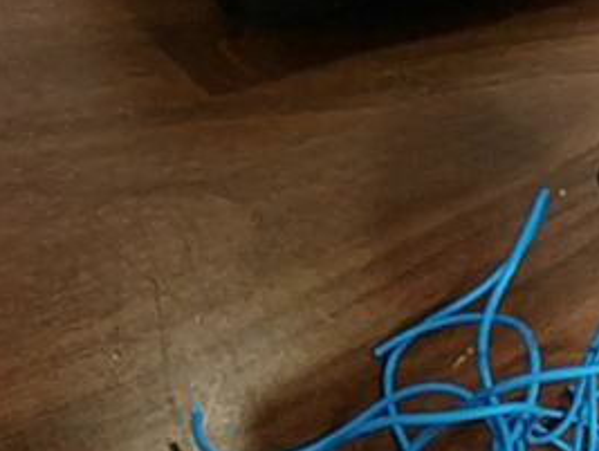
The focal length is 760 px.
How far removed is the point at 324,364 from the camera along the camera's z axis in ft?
0.570

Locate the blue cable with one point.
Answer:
(481, 447)

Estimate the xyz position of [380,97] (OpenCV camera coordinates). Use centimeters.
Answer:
(2.4, -3.8, 21.8)

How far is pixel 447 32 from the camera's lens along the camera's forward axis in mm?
239

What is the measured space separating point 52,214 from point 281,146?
0.063 meters

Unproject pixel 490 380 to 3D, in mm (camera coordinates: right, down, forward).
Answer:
(46, 39, 181)

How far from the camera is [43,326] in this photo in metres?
0.162

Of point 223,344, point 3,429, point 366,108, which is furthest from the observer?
point 366,108

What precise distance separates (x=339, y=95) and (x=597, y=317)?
0.319 ft

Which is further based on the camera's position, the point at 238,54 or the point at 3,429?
the point at 238,54

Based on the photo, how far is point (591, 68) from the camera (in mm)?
250

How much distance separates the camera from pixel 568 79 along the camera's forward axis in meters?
0.244

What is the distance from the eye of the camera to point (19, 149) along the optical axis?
0.180 m

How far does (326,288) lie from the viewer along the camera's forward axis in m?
0.183

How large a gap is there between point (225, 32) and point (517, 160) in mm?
95

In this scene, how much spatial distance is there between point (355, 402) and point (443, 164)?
0.076 meters

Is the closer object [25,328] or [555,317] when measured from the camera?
[25,328]

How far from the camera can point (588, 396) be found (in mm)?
174
